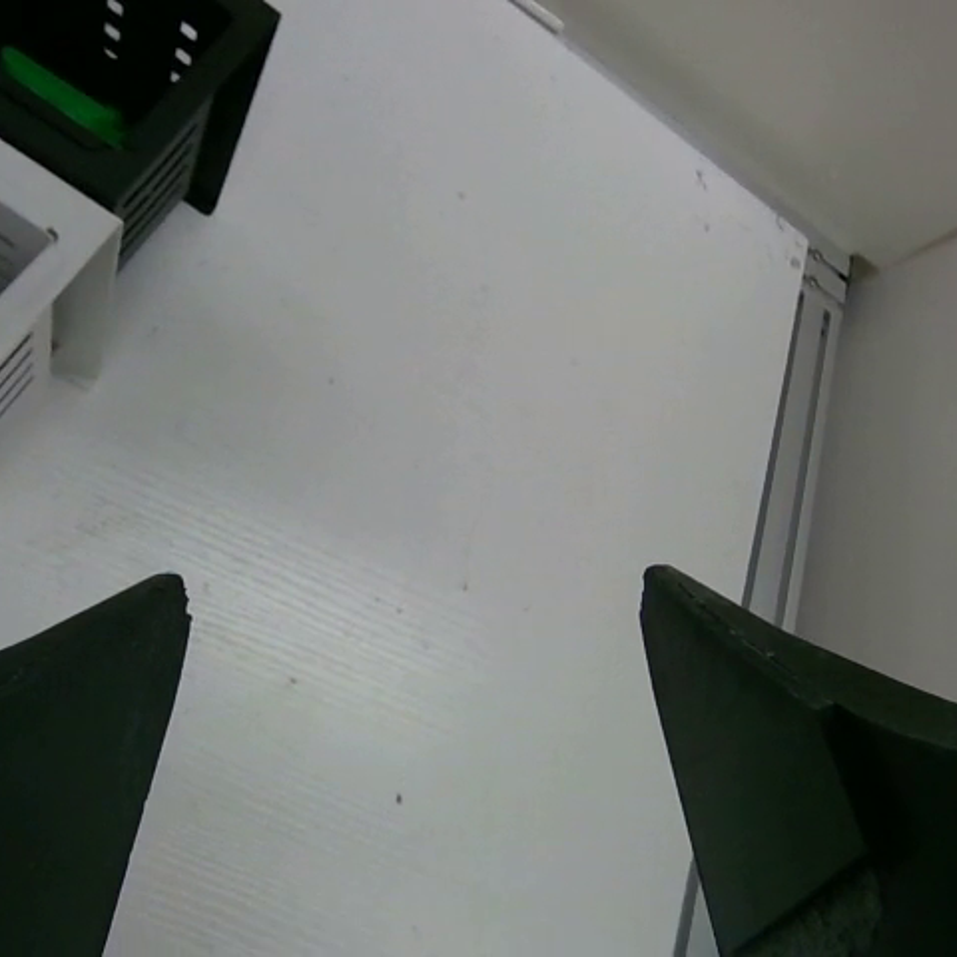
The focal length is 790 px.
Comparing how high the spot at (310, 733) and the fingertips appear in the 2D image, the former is lower.
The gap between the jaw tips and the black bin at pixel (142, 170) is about 6.8 inches.
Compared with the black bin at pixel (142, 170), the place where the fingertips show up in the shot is lower.
